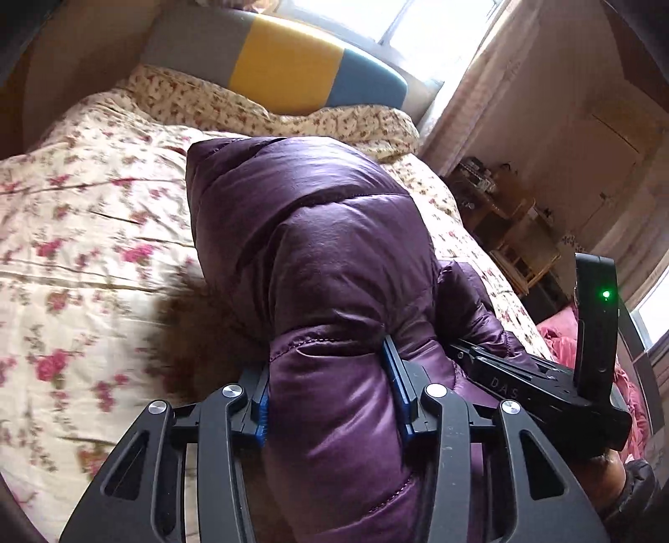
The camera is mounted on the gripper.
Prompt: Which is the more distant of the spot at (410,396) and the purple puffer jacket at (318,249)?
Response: the purple puffer jacket at (318,249)

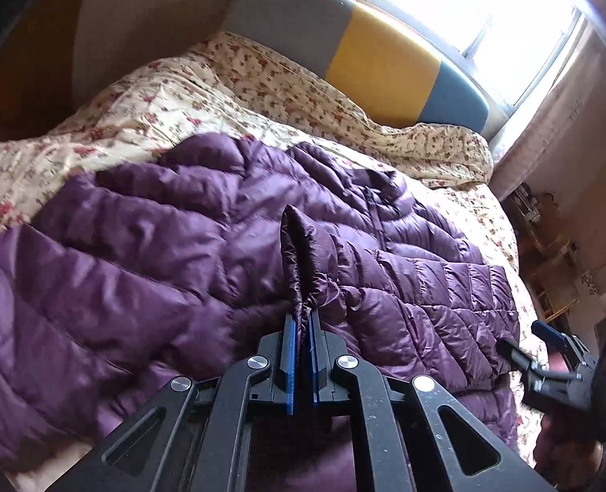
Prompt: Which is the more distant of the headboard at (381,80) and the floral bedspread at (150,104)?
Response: the headboard

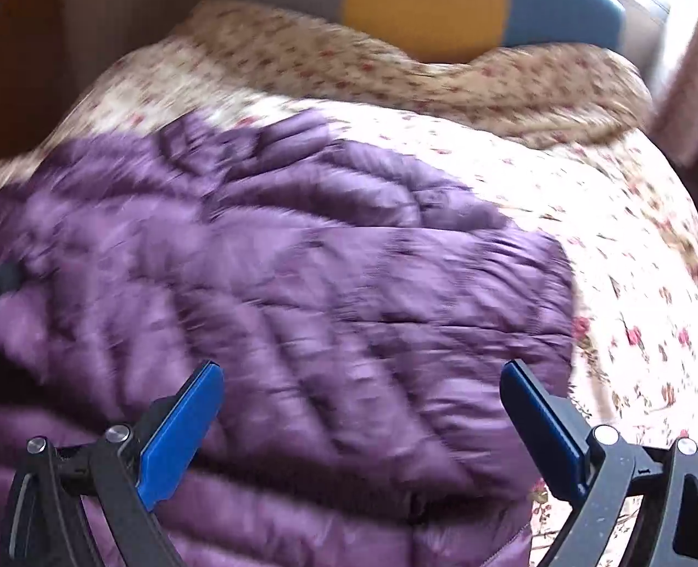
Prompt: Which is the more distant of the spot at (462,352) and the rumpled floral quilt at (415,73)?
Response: the rumpled floral quilt at (415,73)

